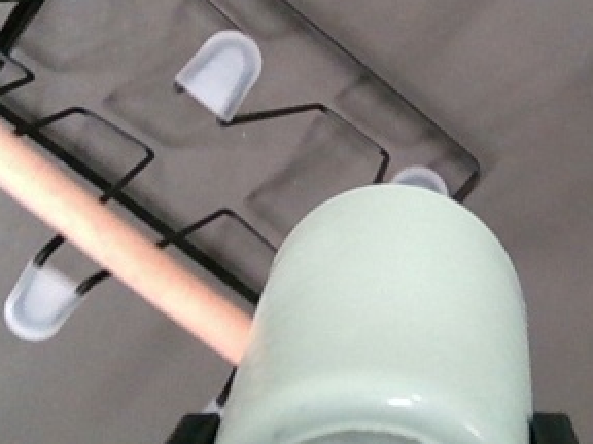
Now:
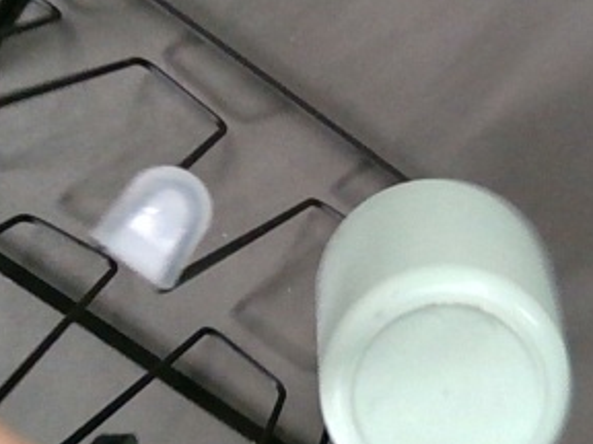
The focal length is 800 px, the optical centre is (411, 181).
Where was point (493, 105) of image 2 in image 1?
[469, 35]
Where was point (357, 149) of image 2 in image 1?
[357, 66]
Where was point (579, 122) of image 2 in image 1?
[540, 52]
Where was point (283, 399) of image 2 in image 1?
hidden
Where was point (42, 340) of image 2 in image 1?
hidden
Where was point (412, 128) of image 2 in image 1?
[403, 51]
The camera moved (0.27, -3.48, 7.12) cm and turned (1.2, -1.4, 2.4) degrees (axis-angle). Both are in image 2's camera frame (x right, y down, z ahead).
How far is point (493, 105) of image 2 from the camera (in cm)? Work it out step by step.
Same point in image 1: (469, 35)
Lens distortion: small
With the camera's turn undone = (469, 35) rotated by (-1.2, 1.4, -2.4) degrees = (483, 49)
Disparity in y = 49 - 105 = -56 px
Pixels from centre = 49 - 181 = -132 px
Depth = (focal length * move down - pixels from centre * move ahead) / disparity = (800 * (-3.48) - (-132) * 7.12) / (-56) = (-2784 - (-939.84)) / (-56) = -1844.16 / (-56) = 32.9 cm
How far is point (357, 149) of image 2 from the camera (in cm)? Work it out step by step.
Same point in image 1: (357, 66)
Lens distortion: small
With the camera's turn undone = (357, 66) rotated by (-1.2, 1.4, -2.4) degrees = (372, 85)
Disparity in y = 85 - 149 = -64 px
Pixels from centre = 85 - 181 = -96 px
Depth = (focal length * move down - pixels from centre * move ahead) / disparity = (800 * (-3.48) - (-96) * 7.12) / (-64) = (-2784 - (-683.52)) / (-64) = -2100.48 / (-64) = 32.8 cm
